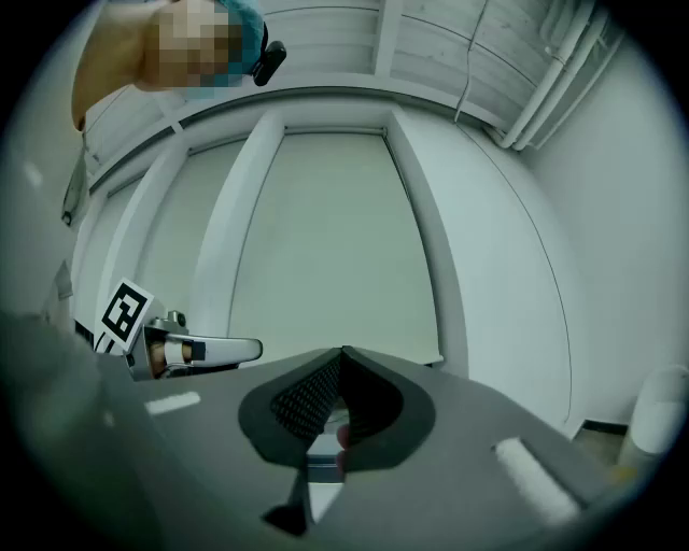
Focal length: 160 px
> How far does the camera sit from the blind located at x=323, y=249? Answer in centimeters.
57.5 centimeters, roughly.
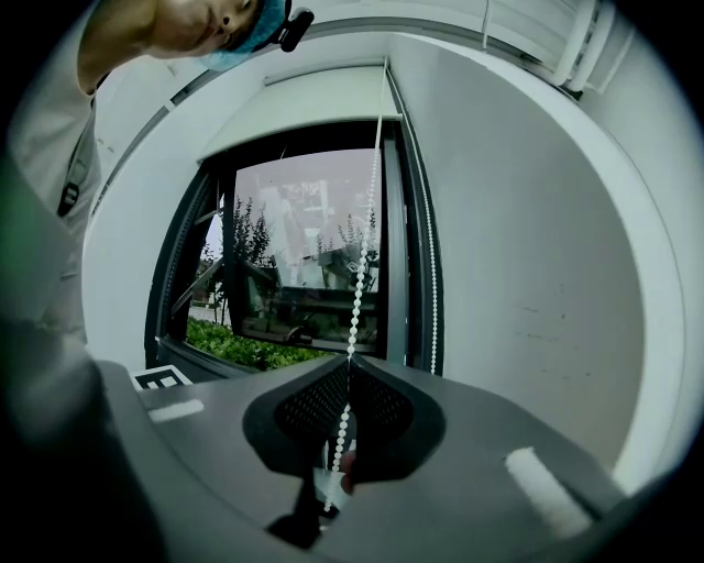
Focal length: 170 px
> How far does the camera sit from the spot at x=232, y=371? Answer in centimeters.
28.7 centimeters, roughly.
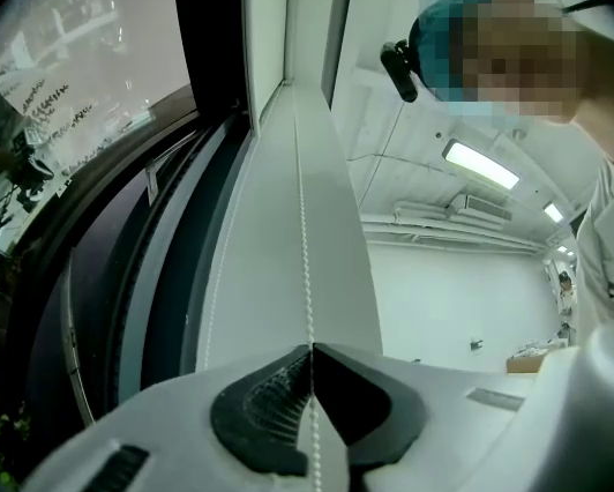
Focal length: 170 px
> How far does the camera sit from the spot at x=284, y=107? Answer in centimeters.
54.1 centimeters, roughly.
